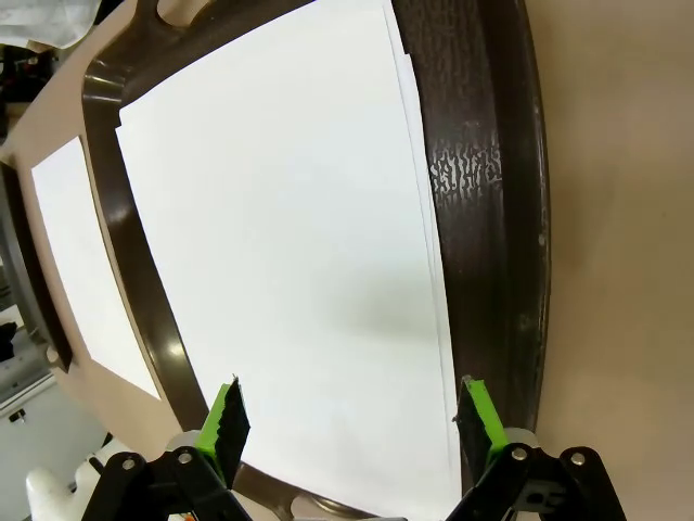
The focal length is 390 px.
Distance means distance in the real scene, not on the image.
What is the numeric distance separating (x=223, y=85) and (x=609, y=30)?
6.99 inches

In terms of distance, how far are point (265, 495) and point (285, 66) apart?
1.106 feet

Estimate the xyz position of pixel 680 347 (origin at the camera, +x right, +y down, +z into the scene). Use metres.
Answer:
(0.139, 0.033, 0.119)

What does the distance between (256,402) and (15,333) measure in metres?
4.32

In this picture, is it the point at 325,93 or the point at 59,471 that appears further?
the point at 59,471

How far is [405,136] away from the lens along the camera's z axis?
14.5cm

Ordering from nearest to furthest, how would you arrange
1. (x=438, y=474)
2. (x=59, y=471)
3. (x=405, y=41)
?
1. (x=405, y=41)
2. (x=438, y=474)
3. (x=59, y=471)

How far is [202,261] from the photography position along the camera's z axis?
239 mm

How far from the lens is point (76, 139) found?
0.967ft

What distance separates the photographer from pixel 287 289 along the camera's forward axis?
20.8cm

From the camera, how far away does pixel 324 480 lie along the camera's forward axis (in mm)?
267

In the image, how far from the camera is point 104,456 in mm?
756

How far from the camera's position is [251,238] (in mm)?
208

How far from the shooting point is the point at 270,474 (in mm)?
312

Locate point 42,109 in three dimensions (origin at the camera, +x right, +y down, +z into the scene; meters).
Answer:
(-0.354, -0.185, 0.325)

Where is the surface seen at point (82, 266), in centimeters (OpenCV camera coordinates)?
(-30.7, -0.3, 38.0)

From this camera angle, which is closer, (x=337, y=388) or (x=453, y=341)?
(x=453, y=341)

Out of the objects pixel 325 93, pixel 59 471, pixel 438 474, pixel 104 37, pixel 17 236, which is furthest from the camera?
pixel 59 471

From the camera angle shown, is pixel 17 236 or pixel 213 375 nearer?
pixel 213 375

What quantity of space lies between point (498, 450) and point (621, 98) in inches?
4.81

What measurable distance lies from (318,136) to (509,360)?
0.13m

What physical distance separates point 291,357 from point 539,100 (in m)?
0.19

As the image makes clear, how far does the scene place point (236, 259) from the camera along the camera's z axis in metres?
0.22
